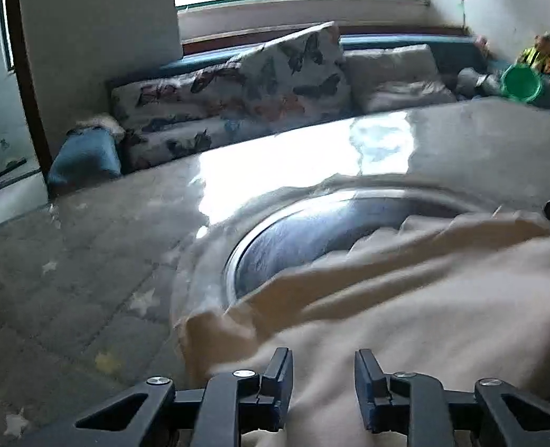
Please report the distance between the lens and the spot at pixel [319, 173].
It's 43.7 centimeters away.
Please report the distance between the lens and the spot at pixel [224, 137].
It's 160.8 centimeters away.
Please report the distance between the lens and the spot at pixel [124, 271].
It's 31.1 centimeters away.
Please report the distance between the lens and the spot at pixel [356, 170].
It's 43.0 centimeters away.
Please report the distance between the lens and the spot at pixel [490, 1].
It's 212.5 centimeters away.
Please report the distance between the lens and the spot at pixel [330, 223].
It's 33.7 centimeters away.
